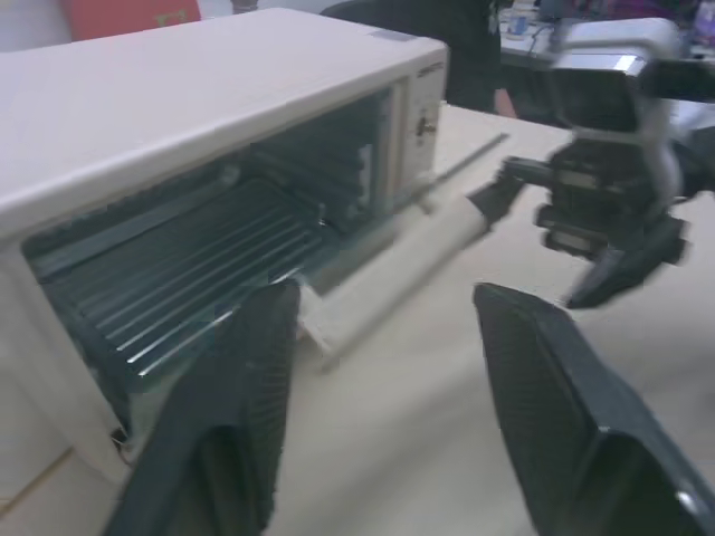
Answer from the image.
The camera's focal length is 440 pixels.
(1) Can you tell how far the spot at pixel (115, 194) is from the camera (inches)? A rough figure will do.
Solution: about 7 inches
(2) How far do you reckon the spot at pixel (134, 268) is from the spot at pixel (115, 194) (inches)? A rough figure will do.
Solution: about 7 inches
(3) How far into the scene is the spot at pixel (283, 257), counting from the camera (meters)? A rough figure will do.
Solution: about 0.36 meters
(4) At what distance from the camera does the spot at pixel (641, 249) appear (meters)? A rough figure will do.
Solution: about 0.21 meters
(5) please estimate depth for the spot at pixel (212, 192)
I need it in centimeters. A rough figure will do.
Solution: about 42 centimeters
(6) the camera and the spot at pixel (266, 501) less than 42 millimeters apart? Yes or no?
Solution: no
